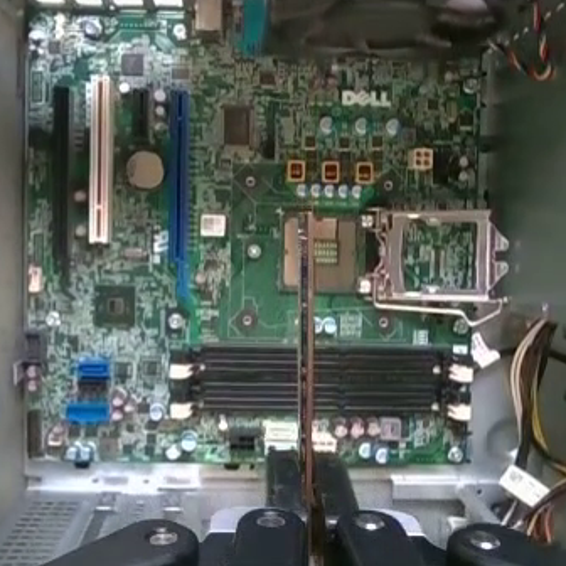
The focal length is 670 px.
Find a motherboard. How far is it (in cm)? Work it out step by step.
Location: (184, 150)
Opposite edges: (246, 464), (255, 56)
Apparent span = sqrt((255 - 246)**2 + (464 - 56)**2) = 408 px
True span ~ 22.2 cm
Distance from the camera = focal length * true span / apparent span = 670 * 22.2 / 408 = 36.5 cm
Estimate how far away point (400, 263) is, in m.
0.36
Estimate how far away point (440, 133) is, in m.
0.36
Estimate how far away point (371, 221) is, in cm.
36.1
